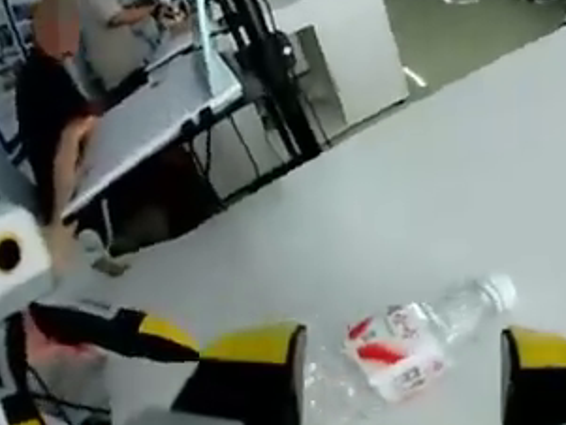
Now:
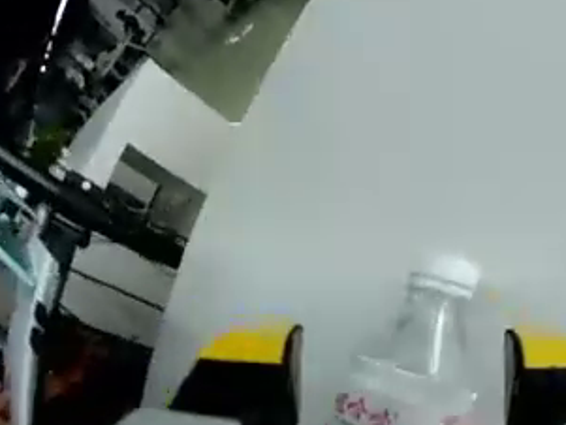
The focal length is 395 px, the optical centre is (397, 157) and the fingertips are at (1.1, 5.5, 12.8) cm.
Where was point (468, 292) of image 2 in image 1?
[501, 307]
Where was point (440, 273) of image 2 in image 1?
[496, 285]
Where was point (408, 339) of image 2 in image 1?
[450, 306]
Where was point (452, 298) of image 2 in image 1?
[491, 303]
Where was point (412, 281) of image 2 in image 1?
[477, 280]
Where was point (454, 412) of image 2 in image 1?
[442, 362]
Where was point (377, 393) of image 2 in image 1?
[417, 319]
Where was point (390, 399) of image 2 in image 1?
[420, 326]
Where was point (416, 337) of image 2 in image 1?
[455, 308]
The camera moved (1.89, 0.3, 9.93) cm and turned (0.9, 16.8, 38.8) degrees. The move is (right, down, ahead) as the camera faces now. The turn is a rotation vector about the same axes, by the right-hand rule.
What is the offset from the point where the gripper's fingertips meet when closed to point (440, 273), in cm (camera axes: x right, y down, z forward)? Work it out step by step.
In image 1: (496, 285)
Lens distortion: small
With the camera's turn undone = (496, 285) rotated by (-0.9, -16.8, -38.8) degrees = (443, 235)
Shift in y = 235 - 273 = -38 px
Pixels from centre = 235 - 157 = 78 px
Depth = (focal length * move down - pixels from centre * move ahead) / shift = (395 * 0.3 - 78 * 9.93) / (-38) = (118.5 - 774.54) / (-38) = -656.04 / (-38) = 17.3 cm
Right of the camera ~ 2.0 cm
Down from the camera ~ 5.3 cm
From the fingertips = (right, down, depth) - fingertips = (2.0, 5.3, 17.3) - (1.1, 5.5, 12.8) = (0.9, -0.2, 4.5) cm
Is that point where the fingertips would close? no
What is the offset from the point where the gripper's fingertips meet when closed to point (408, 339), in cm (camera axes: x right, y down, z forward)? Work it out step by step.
In image 1: (450, 306)
Lens distortion: too large to triangulate
Depth by eye ~ 15.4 cm
Right of the camera ~ 0.5 cm
Down from the camera ~ 7.7 cm
From the fingertips = (right, down, depth) - fingertips = (0.5, 7.7, 15.4) - (1.1, 5.5, 12.8) = (-0.6, 2.2, 2.6) cm
Is that point where the fingertips would close? no
